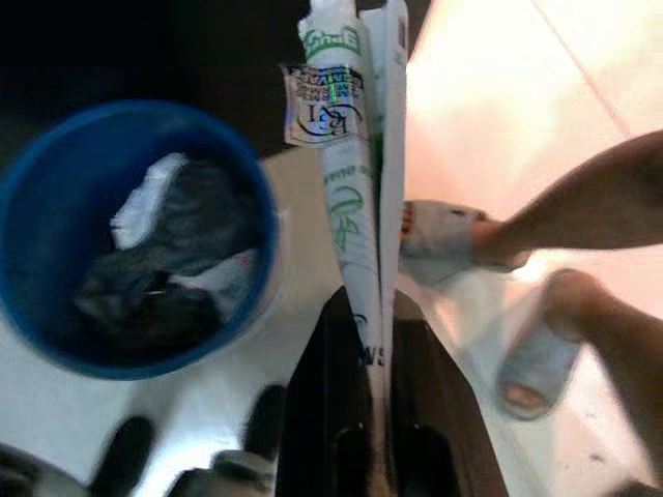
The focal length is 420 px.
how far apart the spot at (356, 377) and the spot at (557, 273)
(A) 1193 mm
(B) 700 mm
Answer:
(B) 700 mm
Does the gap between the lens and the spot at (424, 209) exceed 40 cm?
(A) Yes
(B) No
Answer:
(A) Yes
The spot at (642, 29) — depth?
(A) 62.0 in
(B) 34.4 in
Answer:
(B) 34.4 in
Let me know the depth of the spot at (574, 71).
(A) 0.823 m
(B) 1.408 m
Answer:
(A) 0.823 m
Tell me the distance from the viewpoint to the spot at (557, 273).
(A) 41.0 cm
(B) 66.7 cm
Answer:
(B) 66.7 cm
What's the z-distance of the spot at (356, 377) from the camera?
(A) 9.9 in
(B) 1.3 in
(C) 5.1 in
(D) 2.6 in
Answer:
(D) 2.6 in
